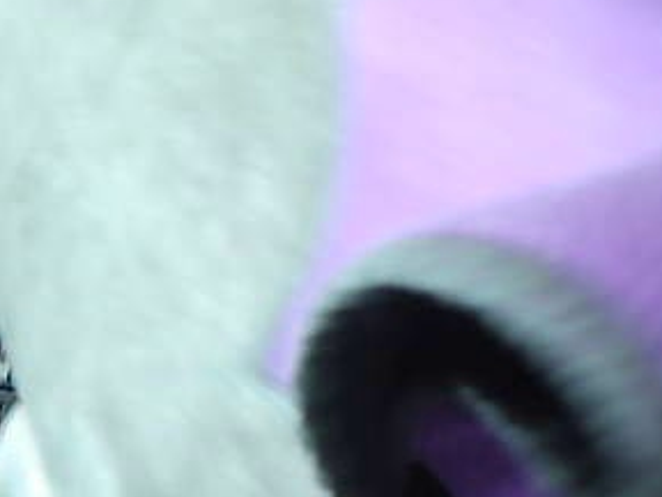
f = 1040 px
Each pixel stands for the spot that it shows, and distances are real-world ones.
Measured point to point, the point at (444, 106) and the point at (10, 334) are 36 centimeters apart.
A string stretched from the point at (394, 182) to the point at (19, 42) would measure 44 centimeters.
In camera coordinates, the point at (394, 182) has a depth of 23 centimeters.
